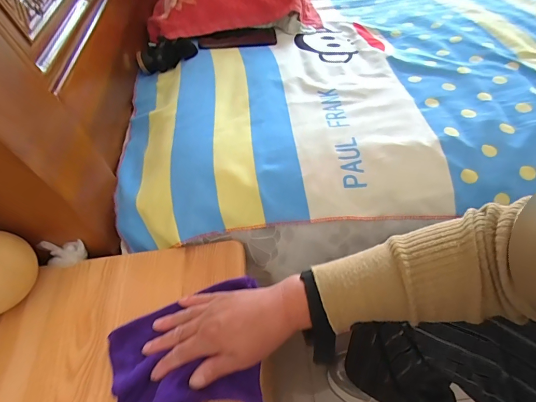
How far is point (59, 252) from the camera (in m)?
0.44
